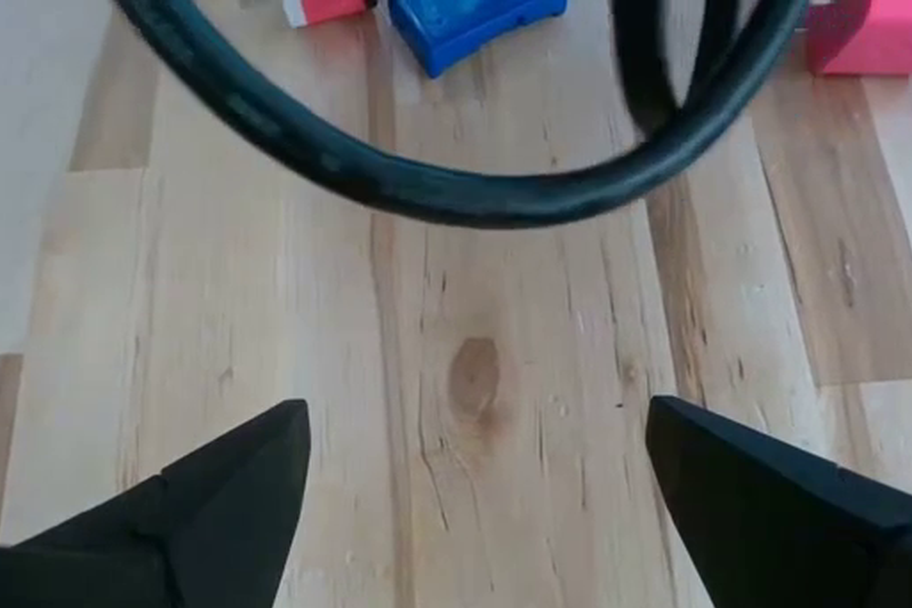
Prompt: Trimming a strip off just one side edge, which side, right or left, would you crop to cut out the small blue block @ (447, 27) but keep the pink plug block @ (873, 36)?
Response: left

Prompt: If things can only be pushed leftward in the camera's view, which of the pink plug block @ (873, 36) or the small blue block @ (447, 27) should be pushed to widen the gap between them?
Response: the small blue block

